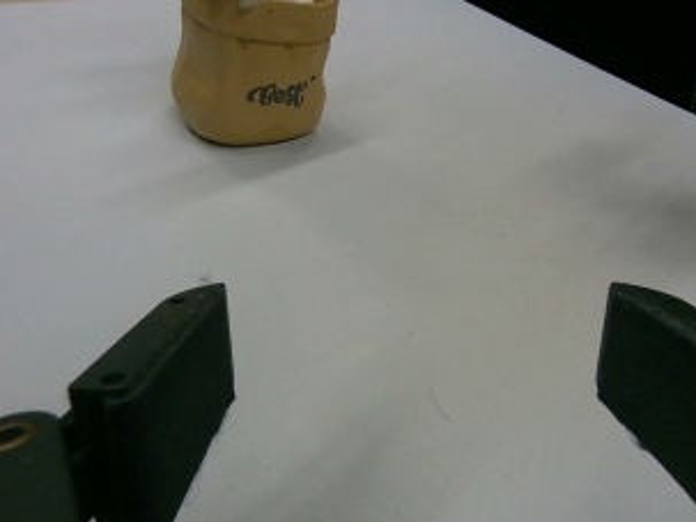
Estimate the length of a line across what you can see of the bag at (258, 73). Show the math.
Real size ≈ 7.8 cm
Endpoints: (173, 73), (322, 73)
Size in pixels = 322 - 173 = 149 px
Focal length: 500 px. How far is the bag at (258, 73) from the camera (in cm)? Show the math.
Depth = focal length · real size / size in pixels = 500 · 7.8 / 149 = 26.2 cm
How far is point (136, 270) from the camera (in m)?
0.199
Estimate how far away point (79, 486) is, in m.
0.062
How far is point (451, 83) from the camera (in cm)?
41.1
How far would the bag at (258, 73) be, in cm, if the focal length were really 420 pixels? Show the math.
Depth = focal length · real size / size in pixels = 420 · 7.8 / 149 = 22.0 cm
